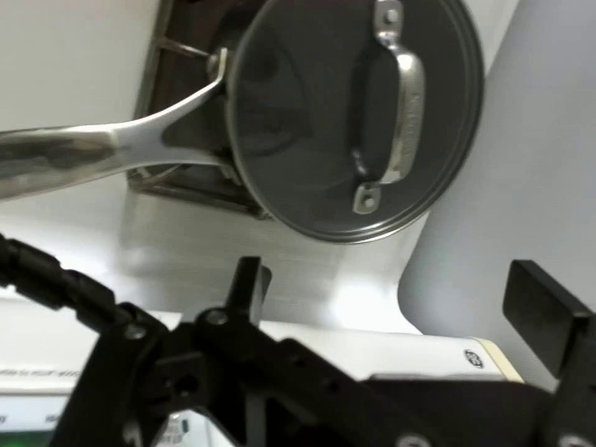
In this image, the depth of point (252,66) is roughly 23.2 centimeters.
Point (197,362) and point (252,66) are 16.6 centimeters apart.
Relative to the camera, point (236,292) sits at a depth of 13.0 centimeters.
The scene depth at point (454,230) is 46.6 centimeters.
Looking at point (243,311) and point (262,101), what sits nearer the lens is point (243,311).
Judging by eye, point (179,362) is 11.1 centimeters from the camera.
The depth of point (197,362) is 11.2 centimeters.
